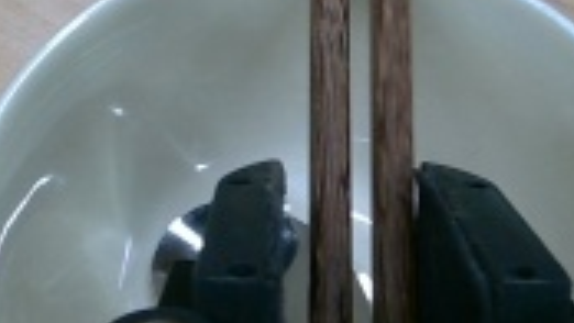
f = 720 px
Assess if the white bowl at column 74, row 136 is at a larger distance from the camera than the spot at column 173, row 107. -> no
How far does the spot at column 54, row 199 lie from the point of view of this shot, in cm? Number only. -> 12.7
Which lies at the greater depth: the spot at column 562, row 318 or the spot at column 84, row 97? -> spot at column 84, row 97
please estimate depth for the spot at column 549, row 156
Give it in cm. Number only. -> 14.2
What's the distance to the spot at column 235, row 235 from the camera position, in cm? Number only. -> 8.5
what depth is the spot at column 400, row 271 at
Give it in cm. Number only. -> 9.4
